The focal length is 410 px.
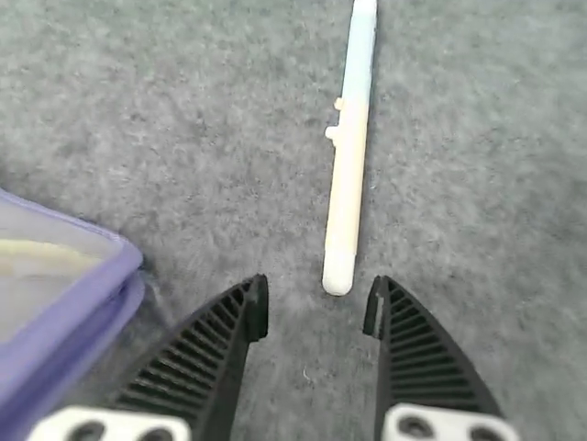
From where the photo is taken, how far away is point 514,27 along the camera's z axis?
0.654 feet

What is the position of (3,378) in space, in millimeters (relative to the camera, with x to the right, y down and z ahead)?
(-68, 36, 94)

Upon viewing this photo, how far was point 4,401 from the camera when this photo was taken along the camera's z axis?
0.09m

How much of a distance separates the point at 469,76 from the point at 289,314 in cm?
13.4

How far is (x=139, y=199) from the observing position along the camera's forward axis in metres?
0.17

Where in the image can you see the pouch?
(54,285)

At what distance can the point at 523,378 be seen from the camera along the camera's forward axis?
0.15 meters

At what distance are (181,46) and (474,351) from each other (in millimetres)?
184

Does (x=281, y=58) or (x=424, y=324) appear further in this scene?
(x=281, y=58)

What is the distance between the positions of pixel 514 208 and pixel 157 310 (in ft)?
0.48

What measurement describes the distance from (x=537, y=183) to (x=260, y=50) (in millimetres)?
137

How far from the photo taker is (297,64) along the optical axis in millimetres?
194

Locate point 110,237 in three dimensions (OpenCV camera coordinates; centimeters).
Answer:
(-7.6, 0.6, 16.3)

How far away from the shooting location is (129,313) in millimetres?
143

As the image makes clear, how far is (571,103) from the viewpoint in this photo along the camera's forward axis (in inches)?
7.25

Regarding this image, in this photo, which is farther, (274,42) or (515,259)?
(274,42)

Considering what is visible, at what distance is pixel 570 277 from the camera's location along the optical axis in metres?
0.16

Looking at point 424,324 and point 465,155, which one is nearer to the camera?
point 424,324
